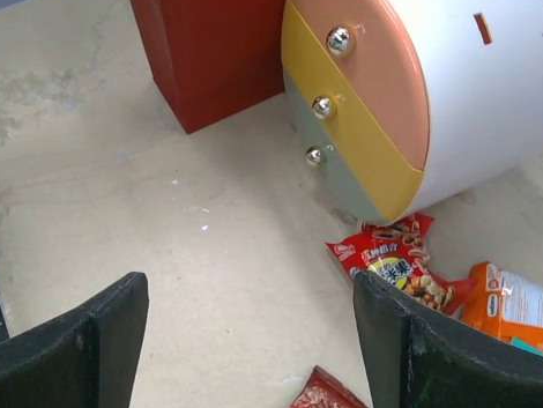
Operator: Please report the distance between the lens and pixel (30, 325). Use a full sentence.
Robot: The camera sees pixel (30, 325) at a depth of 0.451 m.
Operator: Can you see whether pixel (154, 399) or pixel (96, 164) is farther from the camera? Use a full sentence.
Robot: Of the two, pixel (154, 399) and pixel (96, 164), the farther is pixel (96, 164).
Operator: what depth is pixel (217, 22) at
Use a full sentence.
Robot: The depth of pixel (217, 22) is 0.441 m.
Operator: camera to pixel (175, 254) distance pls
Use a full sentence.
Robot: The camera depth at pixel (175, 254) is 0.493 m.
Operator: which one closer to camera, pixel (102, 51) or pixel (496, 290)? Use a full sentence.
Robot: In this photo, of pixel (102, 51) and pixel (496, 290), the one closer to the camera is pixel (496, 290).
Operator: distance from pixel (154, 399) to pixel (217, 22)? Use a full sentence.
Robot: A straight line from pixel (154, 399) to pixel (217, 22) would be 0.366 m long.
